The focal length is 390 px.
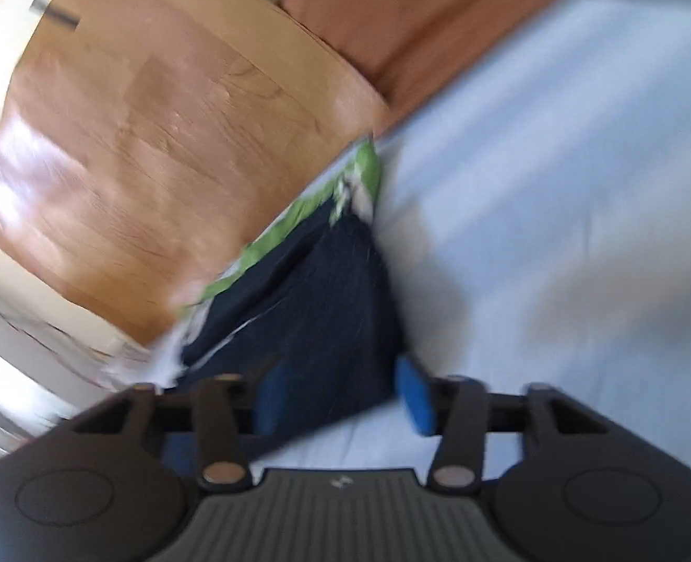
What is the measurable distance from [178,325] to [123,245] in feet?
0.624

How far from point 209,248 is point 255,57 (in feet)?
0.998

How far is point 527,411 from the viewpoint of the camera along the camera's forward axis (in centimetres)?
7.8

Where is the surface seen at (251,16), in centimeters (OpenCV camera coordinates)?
(-11.2, -31.4, 37.5)

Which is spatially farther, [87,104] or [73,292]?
[73,292]

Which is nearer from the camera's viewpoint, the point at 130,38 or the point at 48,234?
the point at 130,38

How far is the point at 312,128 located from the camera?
474 millimetres

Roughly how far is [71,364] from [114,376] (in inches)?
10.24

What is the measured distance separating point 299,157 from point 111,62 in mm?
302

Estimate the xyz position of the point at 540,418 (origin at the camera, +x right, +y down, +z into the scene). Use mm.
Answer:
(42, 29, 72)

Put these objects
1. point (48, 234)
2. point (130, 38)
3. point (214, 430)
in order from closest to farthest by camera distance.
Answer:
point (214, 430) < point (130, 38) < point (48, 234)

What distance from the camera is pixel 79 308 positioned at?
727 mm

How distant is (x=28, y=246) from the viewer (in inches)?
23.08

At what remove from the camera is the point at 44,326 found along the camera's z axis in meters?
0.775

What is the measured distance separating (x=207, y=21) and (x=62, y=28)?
0.230 metres

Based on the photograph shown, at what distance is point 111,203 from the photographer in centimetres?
53.1

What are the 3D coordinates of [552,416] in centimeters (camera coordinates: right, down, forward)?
(4.5, 2.9, 7.2)

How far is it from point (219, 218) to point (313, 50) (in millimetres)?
277

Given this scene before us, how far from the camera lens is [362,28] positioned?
0.392 meters

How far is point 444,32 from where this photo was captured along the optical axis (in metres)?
0.391

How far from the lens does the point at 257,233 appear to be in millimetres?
573

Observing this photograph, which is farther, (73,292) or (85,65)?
(73,292)

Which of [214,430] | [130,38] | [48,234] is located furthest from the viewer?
[48,234]
